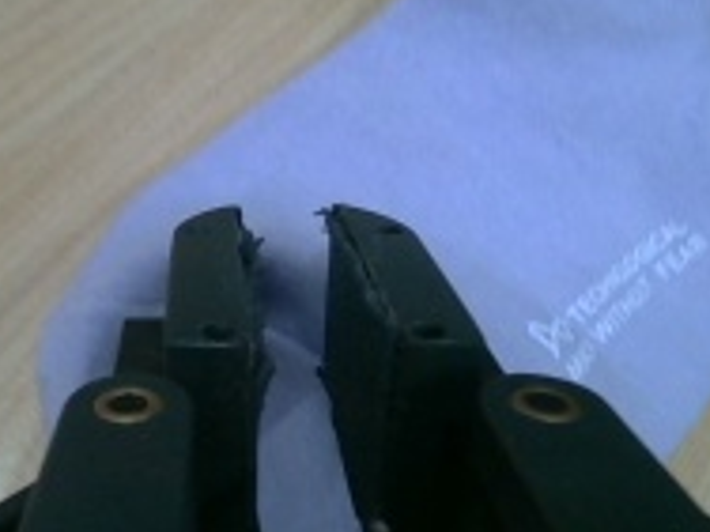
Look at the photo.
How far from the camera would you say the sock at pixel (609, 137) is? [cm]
It's about 15.7 cm away.
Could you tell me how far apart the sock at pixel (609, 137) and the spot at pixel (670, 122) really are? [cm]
1.2 cm or so.
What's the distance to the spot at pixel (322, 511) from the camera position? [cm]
The depth is 9.8 cm.
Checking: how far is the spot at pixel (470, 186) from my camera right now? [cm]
13.4 cm or so.
